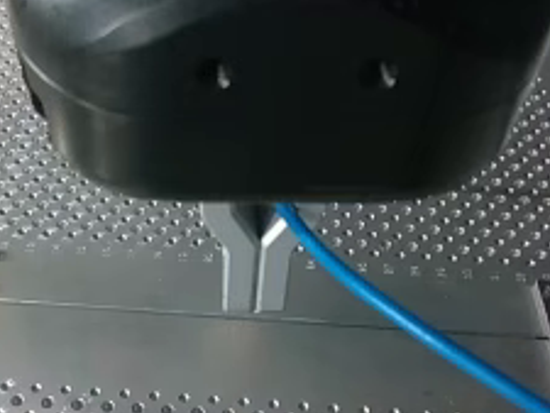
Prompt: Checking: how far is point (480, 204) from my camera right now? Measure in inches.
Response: Approximately 25.3 inches.

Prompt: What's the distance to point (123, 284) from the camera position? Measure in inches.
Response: 21.5 inches from the camera.

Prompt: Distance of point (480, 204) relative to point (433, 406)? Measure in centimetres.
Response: About 20.6 centimetres, straight-line.

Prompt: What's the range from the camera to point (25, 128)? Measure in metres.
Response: Roughly 0.659 metres from the viewpoint.

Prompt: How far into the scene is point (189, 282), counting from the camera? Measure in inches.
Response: I'd estimate 21.8 inches.

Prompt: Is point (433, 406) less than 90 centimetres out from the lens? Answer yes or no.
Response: Yes.

